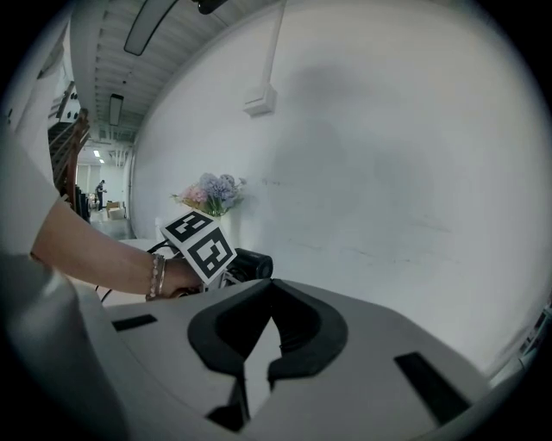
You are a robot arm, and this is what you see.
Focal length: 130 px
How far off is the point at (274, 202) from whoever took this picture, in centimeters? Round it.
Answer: 35
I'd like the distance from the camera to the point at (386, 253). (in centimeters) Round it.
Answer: 23
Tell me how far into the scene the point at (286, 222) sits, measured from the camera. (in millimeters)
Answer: 342
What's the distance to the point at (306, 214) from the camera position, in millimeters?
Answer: 314
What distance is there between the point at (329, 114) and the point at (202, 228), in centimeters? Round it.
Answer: 36
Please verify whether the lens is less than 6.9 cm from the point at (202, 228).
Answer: no
